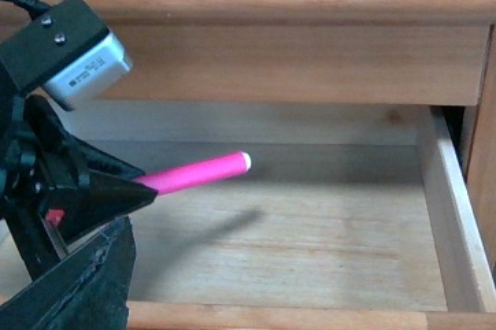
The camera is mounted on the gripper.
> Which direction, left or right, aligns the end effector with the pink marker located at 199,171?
left
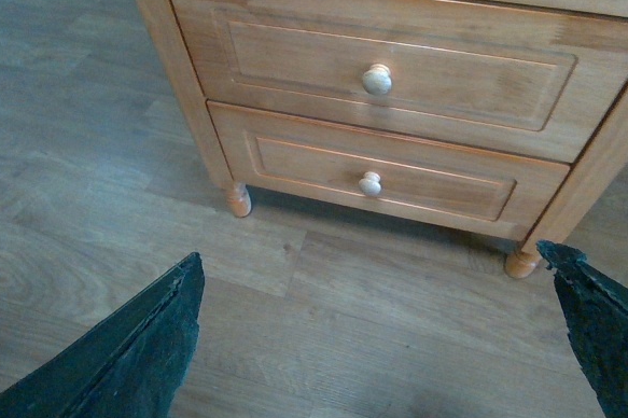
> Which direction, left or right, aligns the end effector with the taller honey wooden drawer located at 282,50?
left
